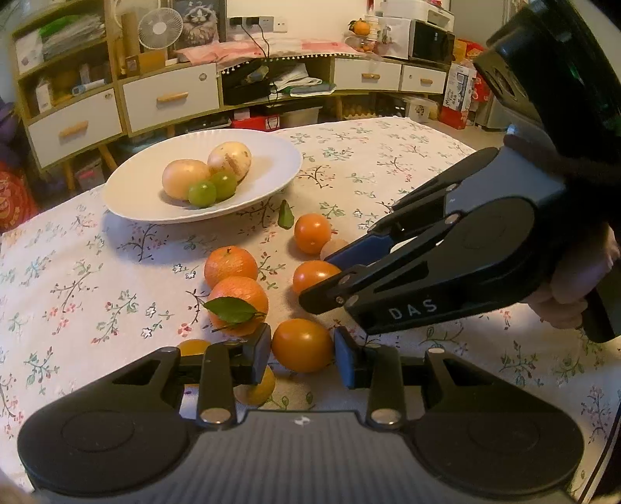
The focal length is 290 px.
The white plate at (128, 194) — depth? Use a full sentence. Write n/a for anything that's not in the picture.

Along the camera's viewing axis, the white plate at (128, 194) is 251 mm out.

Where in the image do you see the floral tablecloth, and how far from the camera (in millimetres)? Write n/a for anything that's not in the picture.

(77, 271), 210 mm

